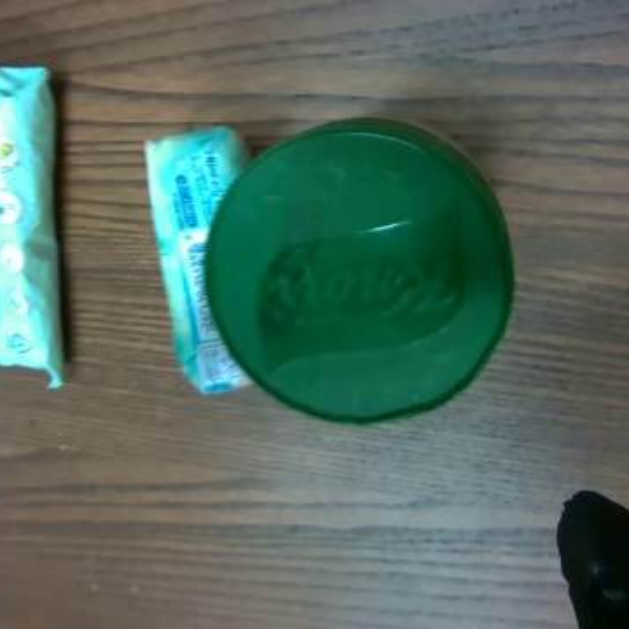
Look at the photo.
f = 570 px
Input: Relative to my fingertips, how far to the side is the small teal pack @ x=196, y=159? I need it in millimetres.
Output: 26 millimetres to the left.
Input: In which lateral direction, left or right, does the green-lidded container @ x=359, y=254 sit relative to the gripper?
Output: Right.
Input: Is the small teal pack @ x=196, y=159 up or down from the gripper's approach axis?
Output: Up.
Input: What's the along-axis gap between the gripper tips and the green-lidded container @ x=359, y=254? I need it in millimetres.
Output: 39 millimetres.
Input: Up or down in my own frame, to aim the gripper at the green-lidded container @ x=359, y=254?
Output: Up.
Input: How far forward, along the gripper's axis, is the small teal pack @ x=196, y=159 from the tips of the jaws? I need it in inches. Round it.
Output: 3 inches.
